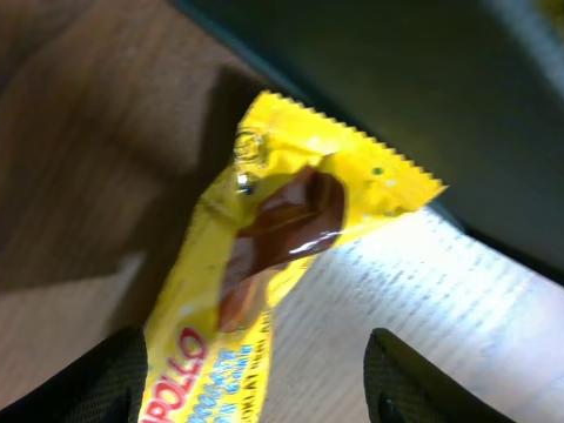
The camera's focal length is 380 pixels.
How much more must the gripper move forward for its fingers to be level with the yellow snack packet? [cm] Roughly is fine.

About 2 centimetres.

Which way and how far, horizontally and vertically, to line the fingers up with the yellow snack packet? [cm] Roughly is fine.

Right by 2 centimetres; up by 4 centimetres.

